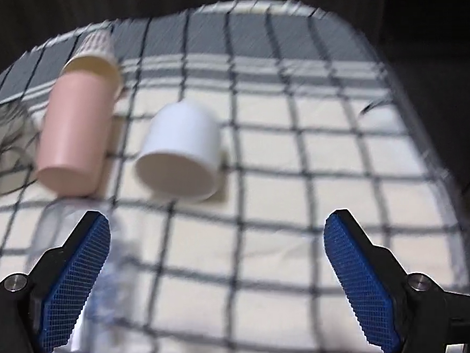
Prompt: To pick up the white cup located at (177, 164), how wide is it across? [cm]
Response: I'd estimate 6.0 cm.

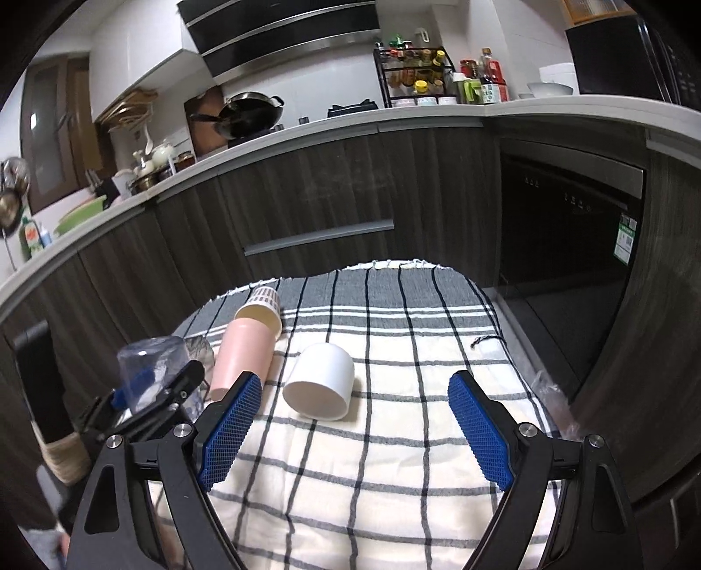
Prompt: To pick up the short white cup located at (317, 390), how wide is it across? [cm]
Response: I'd estimate 6.2 cm.

